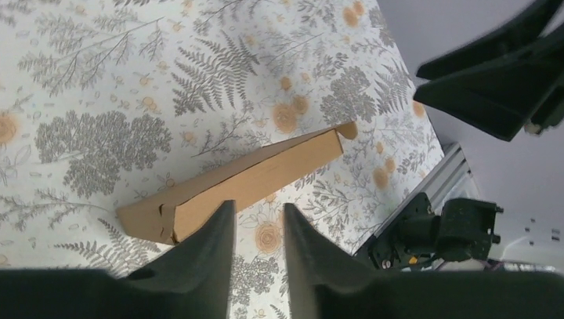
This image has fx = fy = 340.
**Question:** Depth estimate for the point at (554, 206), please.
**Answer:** 72.7 centimetres.

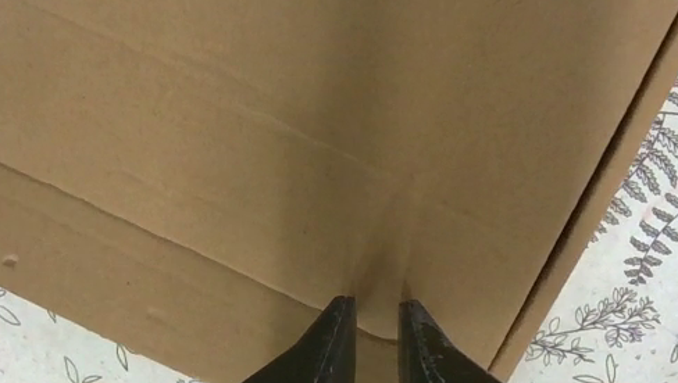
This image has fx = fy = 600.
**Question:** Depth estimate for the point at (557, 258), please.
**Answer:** 14.1 centimetres.

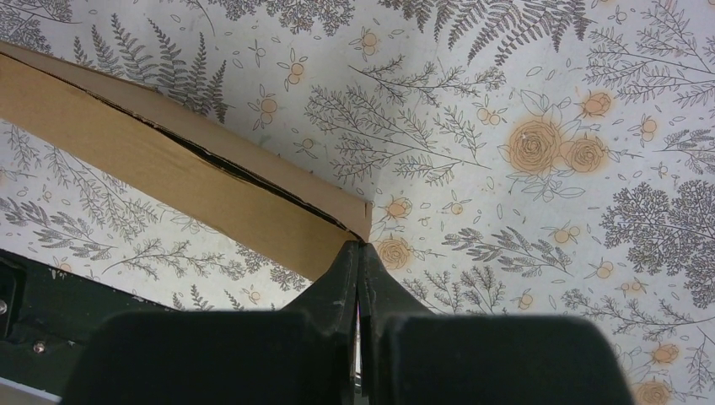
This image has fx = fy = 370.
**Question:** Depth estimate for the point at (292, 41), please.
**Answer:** 28.5 centimetres.

